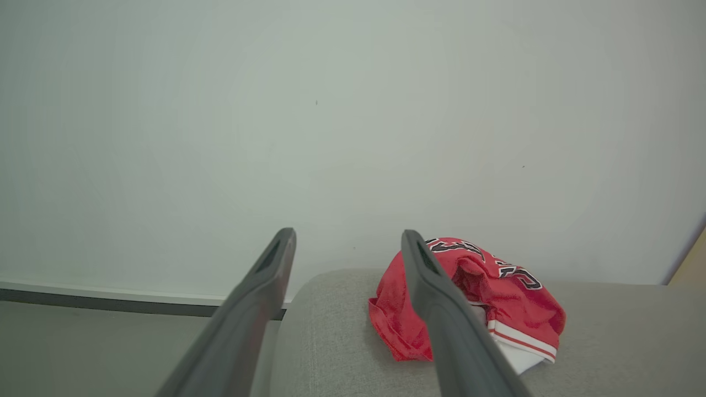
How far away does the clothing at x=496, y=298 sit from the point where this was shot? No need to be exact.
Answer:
The depth is 0.29 metres.
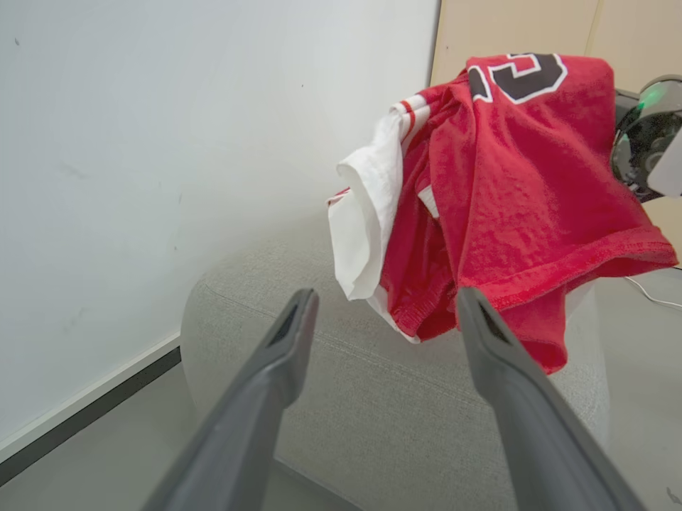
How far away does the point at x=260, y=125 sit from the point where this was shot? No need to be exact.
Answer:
The depth is 0.81 metres.
